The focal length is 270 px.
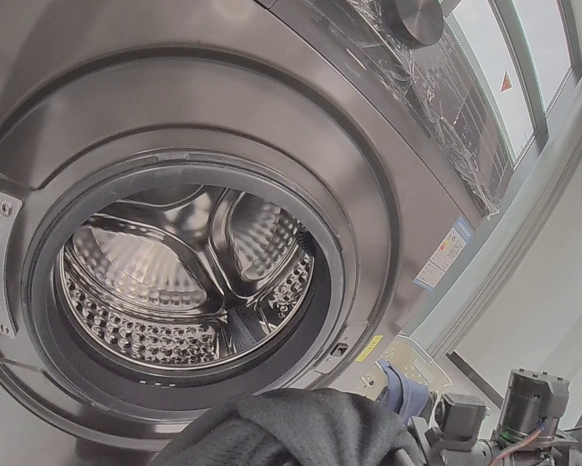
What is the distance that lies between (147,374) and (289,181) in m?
0.315

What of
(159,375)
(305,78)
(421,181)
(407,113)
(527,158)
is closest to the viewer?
(305,78)

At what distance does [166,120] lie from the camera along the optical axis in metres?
0.172

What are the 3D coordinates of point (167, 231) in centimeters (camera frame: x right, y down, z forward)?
(-22.5, -0.5, 48.4)

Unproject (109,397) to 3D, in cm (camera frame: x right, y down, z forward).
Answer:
(-21.0, 17.0, 24.3)

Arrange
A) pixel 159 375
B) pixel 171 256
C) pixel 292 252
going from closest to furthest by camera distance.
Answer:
pixel 159 375 → pixel 171 256 → pixel 292 252

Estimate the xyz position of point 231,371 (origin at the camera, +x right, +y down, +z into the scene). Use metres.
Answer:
(-0.093, 0.199, 0.367)

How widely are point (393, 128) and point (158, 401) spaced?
0.401m

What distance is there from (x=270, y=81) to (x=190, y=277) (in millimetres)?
456

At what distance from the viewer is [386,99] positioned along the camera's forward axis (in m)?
0.201

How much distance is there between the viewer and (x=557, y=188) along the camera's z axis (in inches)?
58.63

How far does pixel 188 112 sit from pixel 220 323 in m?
0.505

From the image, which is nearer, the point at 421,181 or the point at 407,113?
the point at 407,113

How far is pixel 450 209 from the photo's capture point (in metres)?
0.291

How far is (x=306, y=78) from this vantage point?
0.593 ft

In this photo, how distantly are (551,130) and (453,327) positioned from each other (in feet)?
5.707

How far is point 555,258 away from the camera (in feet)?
5.000

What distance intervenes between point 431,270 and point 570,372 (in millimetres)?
2331

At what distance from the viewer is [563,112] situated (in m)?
1.369

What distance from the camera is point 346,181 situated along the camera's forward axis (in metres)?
0.239

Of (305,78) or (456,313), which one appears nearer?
(305,78)

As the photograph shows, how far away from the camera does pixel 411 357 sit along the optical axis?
33.85 inches

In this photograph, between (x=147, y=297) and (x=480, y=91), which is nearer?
(x=480, y=91)
